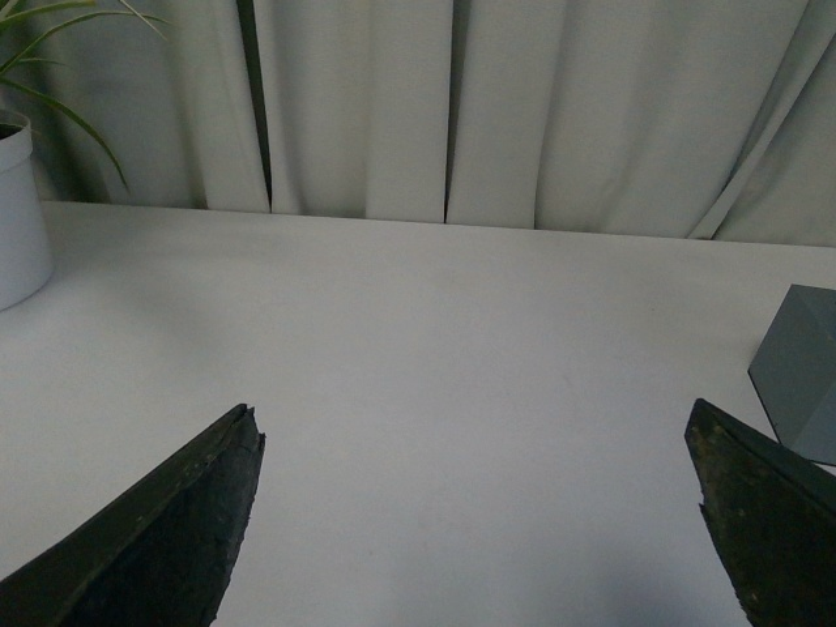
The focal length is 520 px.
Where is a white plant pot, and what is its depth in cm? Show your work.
Location: (20, 216)
Opposite edges: (26, 118), (26, 298)
Size in the image = 298 - 118 = 180 px
True size ≈ 14.9 cm
Depth = focal length * true size / size in the image = 520 * 14.9 / 180 = 43.0 cm
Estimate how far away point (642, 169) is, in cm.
55.9
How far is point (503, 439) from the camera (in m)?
0.36
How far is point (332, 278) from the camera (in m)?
0.51
